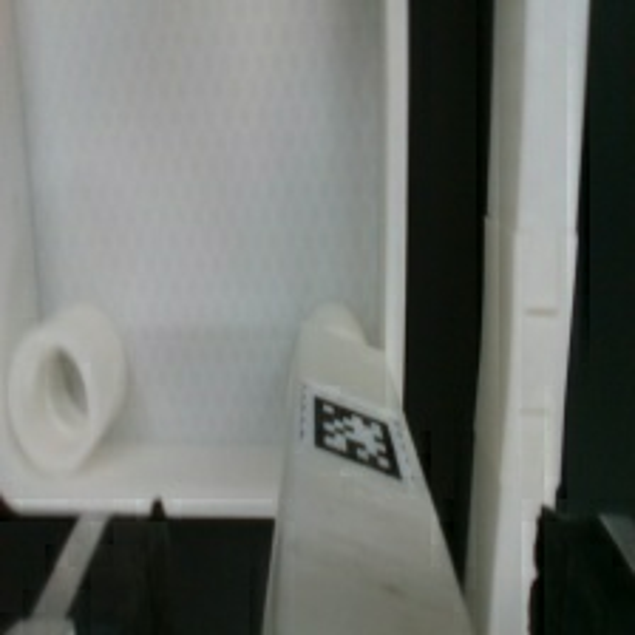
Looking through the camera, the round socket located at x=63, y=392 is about 18.7 centimeters away.
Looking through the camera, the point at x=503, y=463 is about 16.4 centimeters away.
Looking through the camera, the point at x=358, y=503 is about 9.1 centimeters away.
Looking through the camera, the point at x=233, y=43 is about 17.4 centimeters away.
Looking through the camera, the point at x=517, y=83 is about 15.4 centimeters away.
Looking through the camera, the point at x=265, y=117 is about 17.7 centimeters away.
